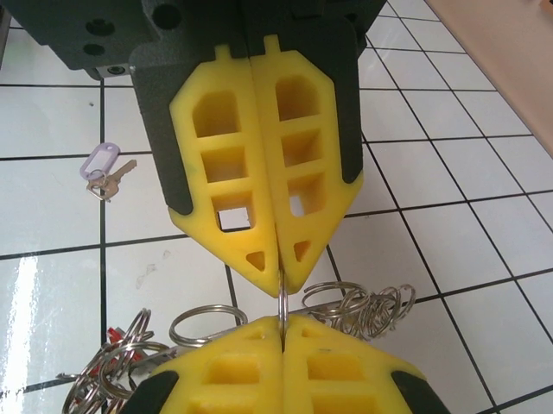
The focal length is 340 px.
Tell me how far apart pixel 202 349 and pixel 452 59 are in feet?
2.23

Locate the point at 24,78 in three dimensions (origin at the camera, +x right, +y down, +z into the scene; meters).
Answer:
(-0.268, -0.141, 0.360)

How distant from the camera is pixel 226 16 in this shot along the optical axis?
0.08 m

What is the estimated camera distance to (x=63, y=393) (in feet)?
0.74

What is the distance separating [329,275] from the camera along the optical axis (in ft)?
1.04

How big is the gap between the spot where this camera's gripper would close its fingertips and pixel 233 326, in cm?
19.5

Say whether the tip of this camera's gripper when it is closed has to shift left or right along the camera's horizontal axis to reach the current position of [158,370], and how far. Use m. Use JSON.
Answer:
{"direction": "left", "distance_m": 0.025}

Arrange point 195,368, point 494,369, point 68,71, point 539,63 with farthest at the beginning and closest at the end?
point 539,63
point 68,71
point 494,369
point 195,368

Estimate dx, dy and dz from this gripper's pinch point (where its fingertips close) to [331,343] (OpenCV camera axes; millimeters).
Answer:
(10, -6, -19)

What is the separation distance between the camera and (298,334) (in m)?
0.08

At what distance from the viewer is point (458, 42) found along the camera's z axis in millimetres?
631

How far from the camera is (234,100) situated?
79mm

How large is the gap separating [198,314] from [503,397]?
0.891 ft

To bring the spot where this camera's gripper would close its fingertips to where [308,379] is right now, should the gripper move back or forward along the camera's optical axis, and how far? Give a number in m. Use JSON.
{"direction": "back", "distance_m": 0.032}

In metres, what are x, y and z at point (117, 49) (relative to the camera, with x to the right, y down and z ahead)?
(-0.045, -0.046, 0.096)

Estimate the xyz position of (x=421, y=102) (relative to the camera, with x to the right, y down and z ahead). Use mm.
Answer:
(214, -160, 500)

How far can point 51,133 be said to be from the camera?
33.2cm

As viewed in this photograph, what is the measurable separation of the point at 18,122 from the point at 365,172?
365 millimetres

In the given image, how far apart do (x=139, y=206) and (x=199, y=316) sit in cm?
11.6

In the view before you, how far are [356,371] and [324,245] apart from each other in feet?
0.11

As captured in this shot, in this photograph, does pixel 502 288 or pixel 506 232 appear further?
pixel 506 232

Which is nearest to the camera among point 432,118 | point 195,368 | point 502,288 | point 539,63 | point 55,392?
point 195,368

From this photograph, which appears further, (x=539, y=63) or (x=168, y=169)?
(x=539, y=63)

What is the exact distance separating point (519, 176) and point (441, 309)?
25.9 cm

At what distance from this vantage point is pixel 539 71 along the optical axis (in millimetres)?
543

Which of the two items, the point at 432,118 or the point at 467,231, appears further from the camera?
the point at 432,118

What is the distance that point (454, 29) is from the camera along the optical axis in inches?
25.85
